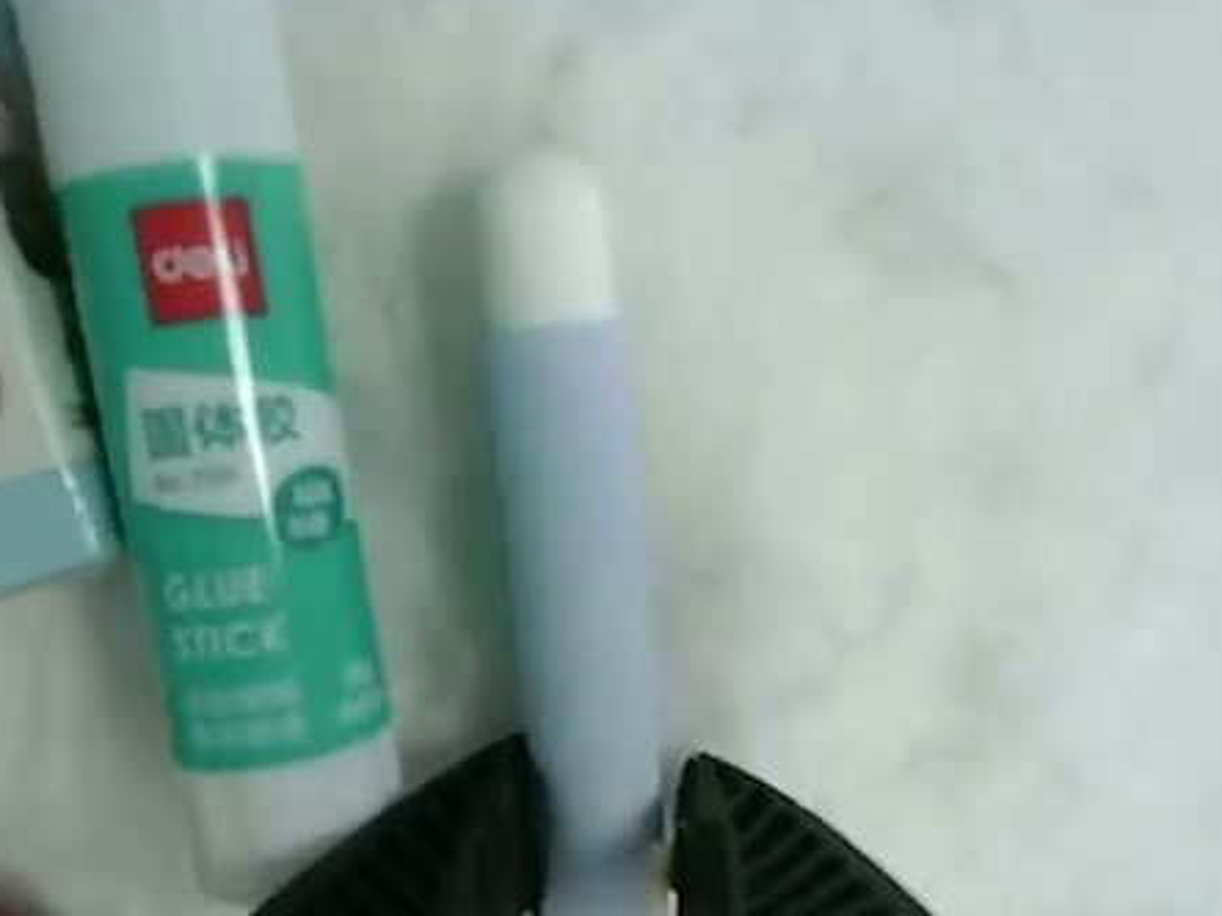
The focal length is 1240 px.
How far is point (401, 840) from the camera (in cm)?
11.0
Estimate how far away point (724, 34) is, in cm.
11.6
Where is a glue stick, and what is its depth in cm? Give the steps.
Location: (150, 40)
Opposite edges: (106, 427), (332, 390)
Size in pixels = √((332 − 106)² + (427 − 390)²) = 229 px
Physical size ≈ 1.8 cm
Depth = focal length × physical size / size in pixels = 1240 × 1.8 / 229 = 9.7 cm
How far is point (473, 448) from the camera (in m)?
0.12
